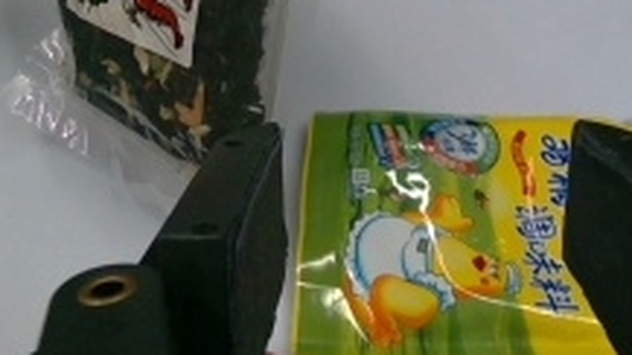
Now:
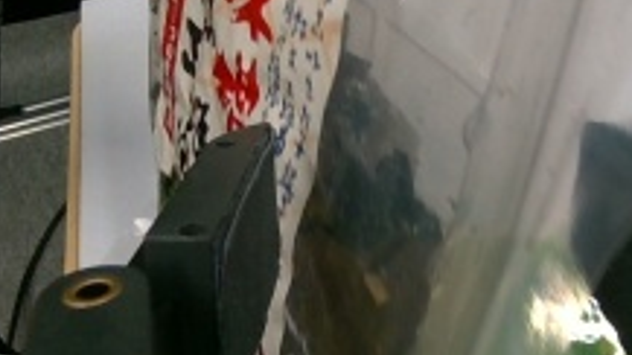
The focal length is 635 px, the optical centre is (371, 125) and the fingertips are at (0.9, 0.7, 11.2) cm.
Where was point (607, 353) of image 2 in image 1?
[426, 172]
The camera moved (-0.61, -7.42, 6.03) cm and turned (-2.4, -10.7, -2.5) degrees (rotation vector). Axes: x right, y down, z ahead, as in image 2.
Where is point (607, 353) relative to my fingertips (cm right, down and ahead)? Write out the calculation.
Same point in image 1: (426, 172)
Lens distortion: small
Without the rotation = (426, 172) rotated by (2.4, 10.7, 2.5) degrees = (547, 151)
Disparity in y = 151 - 353 = -202 px
Pixels from centre = 151 - 125 = 26 px
Depth = (focal length * move down - pixels from centre * move ahead) / disparity = (635 * (-7.42) - 26 * 6.03) / (-202) = (-4711.7 - 156.78) / (-202) = -4868.48 / (-202) = 24.1 cm
Right of the camera = (x - centre x) * depth / focal length = (607 - 371) * 24.1 / 635 = 9.0 cm
Down from the camera = (y - centre y) * depth / focal length = (353 - 125) * 24.1 / 635 = 8.7 cm
From the fingertips = (right, down, depth) - fingertips = (9.0, 8.7, 24.1) - (0.9, 0.7, 11.2) = (8.1, 8.0, 12.9) cm
Is that point where the fingertips would close? no
